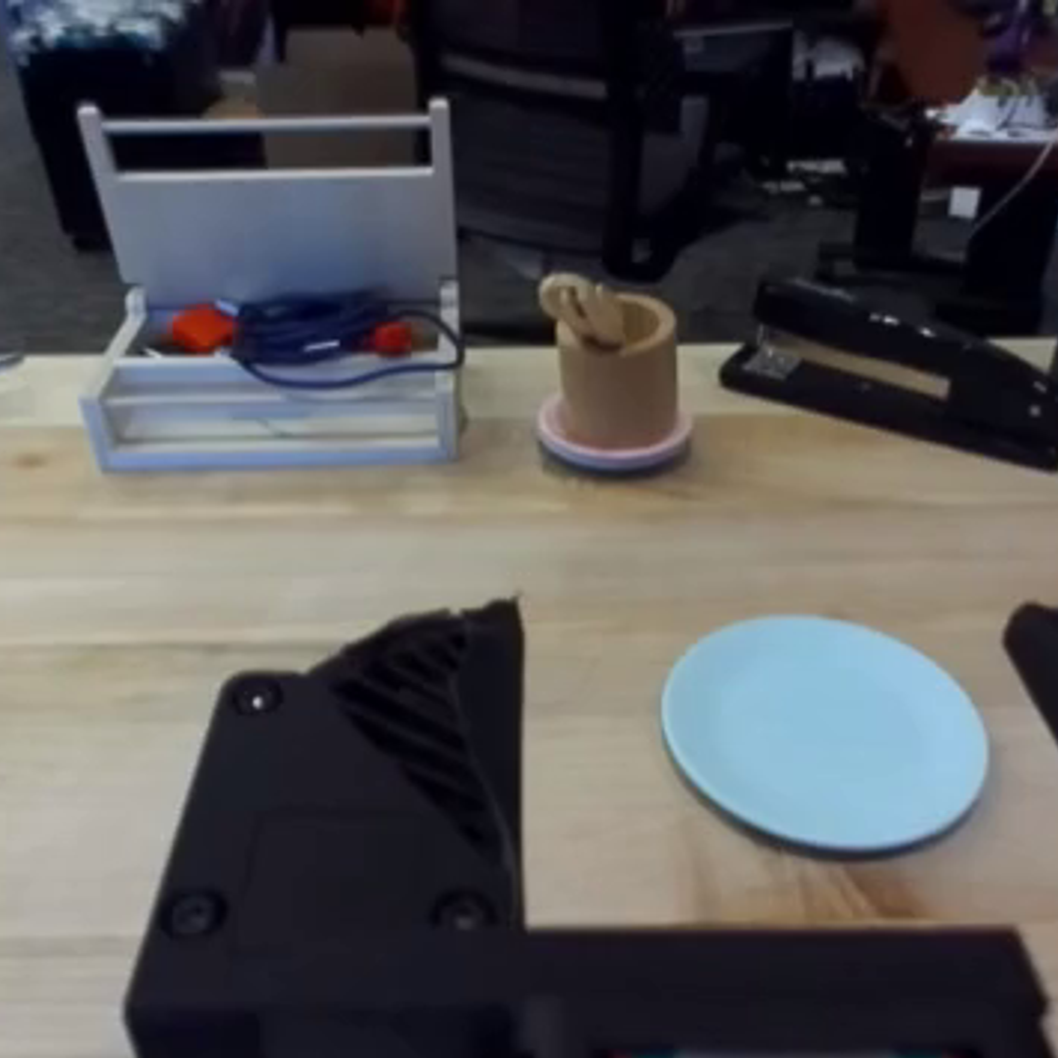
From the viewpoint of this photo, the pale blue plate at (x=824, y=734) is 39.4 cm away.
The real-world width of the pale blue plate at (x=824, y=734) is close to 11.3 cm.
